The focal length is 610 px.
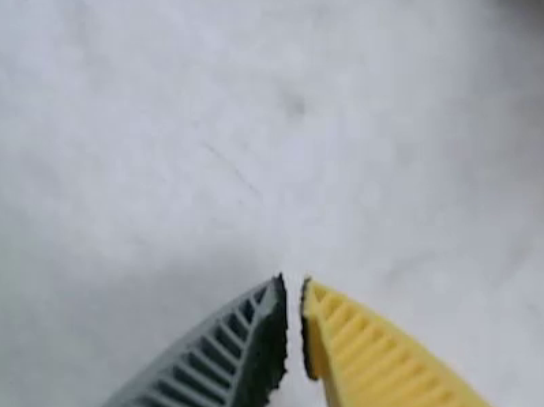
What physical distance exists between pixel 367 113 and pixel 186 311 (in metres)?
0.07

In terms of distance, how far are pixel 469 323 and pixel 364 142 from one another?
0.168 feet

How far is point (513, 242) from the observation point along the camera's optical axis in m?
0.15

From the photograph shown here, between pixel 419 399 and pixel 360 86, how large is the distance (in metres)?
0.09

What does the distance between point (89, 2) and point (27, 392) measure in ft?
0.33

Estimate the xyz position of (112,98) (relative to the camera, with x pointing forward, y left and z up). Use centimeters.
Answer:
(16.3, 4.1, 2.7)

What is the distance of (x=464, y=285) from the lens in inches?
5.74

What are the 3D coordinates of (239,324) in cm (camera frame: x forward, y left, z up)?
(11.7, 0.6, -2.3)

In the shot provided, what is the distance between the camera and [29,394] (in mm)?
156

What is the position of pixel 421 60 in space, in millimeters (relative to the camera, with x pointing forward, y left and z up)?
(154, -38, 37)

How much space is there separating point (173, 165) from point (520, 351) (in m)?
0.10

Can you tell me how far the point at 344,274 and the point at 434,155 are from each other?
37 mm

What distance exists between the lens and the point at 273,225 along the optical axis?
154mm

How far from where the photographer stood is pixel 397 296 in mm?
147

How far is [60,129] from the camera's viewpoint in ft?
0.54

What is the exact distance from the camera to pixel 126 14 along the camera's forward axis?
0.544 ft

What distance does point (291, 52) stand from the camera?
0.16 metres

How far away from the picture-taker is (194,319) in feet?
0.50
